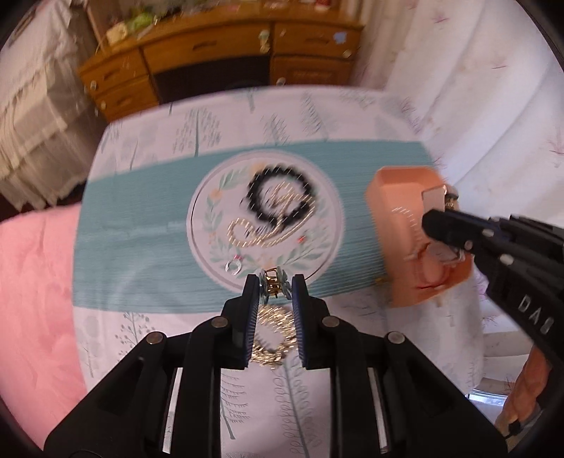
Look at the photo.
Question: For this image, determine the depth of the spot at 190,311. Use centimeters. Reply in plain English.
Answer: Around 22.7 centimeters.

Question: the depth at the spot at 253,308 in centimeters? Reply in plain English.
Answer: Roughly 9.2 centimeters.

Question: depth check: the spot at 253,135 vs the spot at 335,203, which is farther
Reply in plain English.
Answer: The spot at 253,135 lies farther out.

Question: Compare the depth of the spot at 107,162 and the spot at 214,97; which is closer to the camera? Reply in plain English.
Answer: The spot at 107,162.

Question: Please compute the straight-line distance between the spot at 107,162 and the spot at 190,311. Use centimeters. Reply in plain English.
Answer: Around 32.5 centimeters, point to point.

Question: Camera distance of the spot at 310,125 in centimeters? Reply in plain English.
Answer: I'd estimate 34.0 centimeters.

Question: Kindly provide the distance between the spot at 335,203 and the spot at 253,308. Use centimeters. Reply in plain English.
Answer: Approximately 22.2 centimeters.

